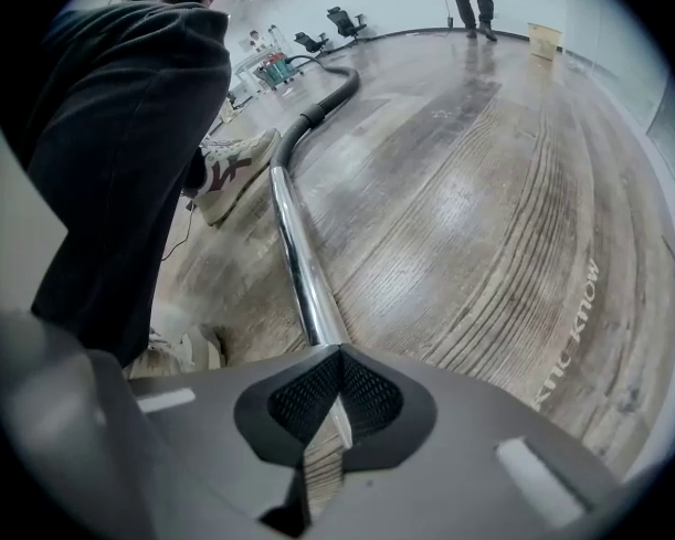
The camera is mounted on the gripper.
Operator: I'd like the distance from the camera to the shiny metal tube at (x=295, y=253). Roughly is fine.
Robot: Approximately 7 inches
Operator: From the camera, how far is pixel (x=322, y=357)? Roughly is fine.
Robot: Approximately 3 inches
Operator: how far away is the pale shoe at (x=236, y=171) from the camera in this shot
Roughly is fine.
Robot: Approximately 12 inches
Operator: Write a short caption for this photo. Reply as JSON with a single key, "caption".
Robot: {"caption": "A gripper holding a shiny metal tube with a black hose above a wood-look floor"}
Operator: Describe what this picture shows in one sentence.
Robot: A fisheye view from a gripper shows its jaws around a shiny metal tube joined to a black hose, with a person in dark trousers and pale shoes close by and office chairs in the background.
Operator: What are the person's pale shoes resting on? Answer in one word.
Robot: Floor
